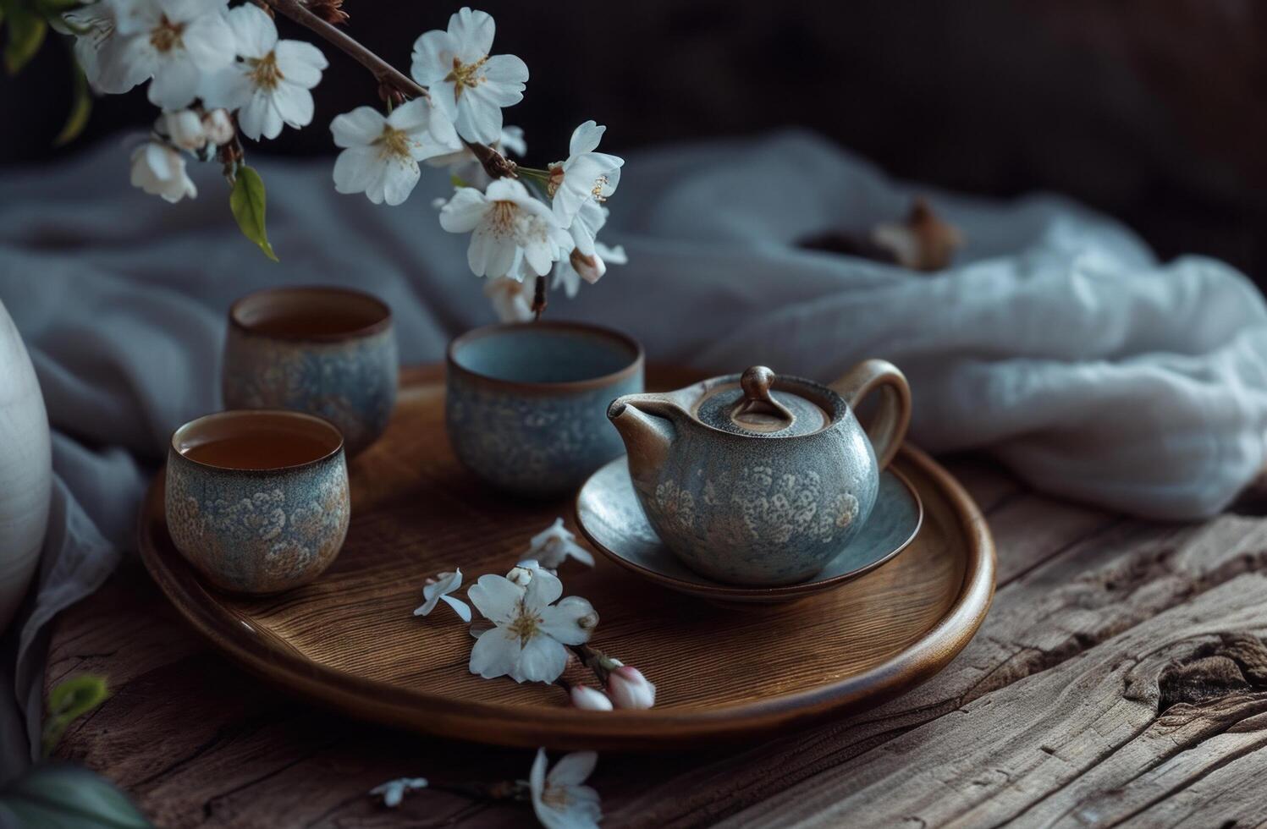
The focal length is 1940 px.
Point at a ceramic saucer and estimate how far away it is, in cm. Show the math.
Location: (663, 568)
Opposite edges: (581, 532), (914, 540)
Span in pixels = sqrt((914 - 581)**2 + (540 - 532)**2) = 333 px
Real span ~ 13.2 cm
Depth = focal length * real span / span in pixels = 1940 * 13.2 / 333 = 76.9 cm
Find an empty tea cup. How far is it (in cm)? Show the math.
Location: (536, 402)
Opposite edges: (450, 439), (640, 356)
Span in pixels = sqrt((640 - 450)**2 + (439 - 356)**2) = 207 px
Real span ~ 8.8 cm
Depth = focal length * real span / span in pixels = 1940 * 8.8 / 207 = 82.5 cm
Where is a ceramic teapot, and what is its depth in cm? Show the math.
Location: (762, 469)
Opposite edges: (635, 491), (901, 441)
Span in pixels = sqrt((901 - 635)**2 + (491 - 441)**2) = 271 px
Real span ~ 10.1 cm
Depth = focal length * real span / span in pixels = 1940 * 10.1 / 271 = 72.3 cm
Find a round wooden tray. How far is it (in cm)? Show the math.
Location: (640, 619)
Opposite edges: (158, 581), (969, 632)
Span in pixels = sqrt((969 - 158)**2 + (632 - 581)**2) = 813 px
Real span ~ 31.0 cm
Depth = focal length * real span / span in pixels = 1940 * 31.0 / 813 = 74.0 cm
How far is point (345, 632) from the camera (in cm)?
73.4
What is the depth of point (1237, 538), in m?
0.877
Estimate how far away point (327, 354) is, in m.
0.827
